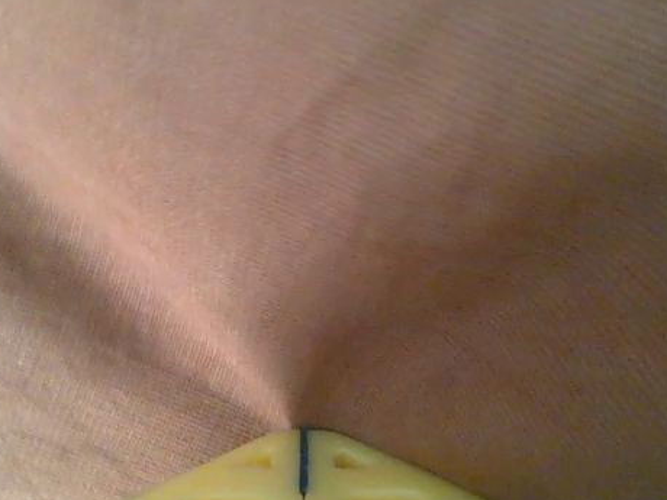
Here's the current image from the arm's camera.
The camera is separated from the spot at [358, 328] by 8.3 centimeters.
The distance separating the spot at [19, 194] and the spot at [537, 396] is roughly 8.9 centimeters.
The range from the camera to the spot at [341, 400] is 8.8 centimeters.
The Euclidean distance from the spot at [84, 223] to the spot at [341, 400] measures 5.2 centimeters.
